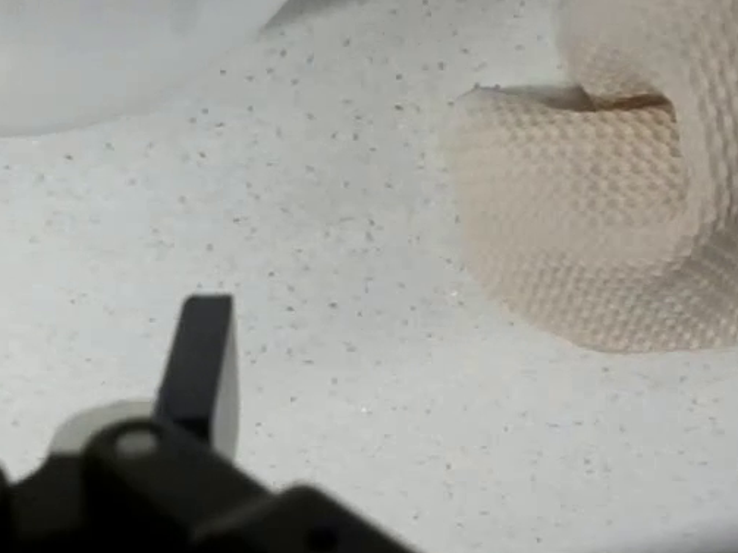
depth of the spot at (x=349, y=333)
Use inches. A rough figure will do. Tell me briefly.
Somewhere near 17 inches.
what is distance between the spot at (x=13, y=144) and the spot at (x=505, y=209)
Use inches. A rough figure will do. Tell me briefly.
Around 7 inches, point to point.
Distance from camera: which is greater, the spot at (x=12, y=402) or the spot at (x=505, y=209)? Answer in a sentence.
It would be the spot at (x=12, y=402).
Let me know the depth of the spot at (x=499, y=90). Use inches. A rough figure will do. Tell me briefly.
Approximately 15 inches.
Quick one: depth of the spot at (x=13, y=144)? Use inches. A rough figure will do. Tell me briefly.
Maybe 15 inches.
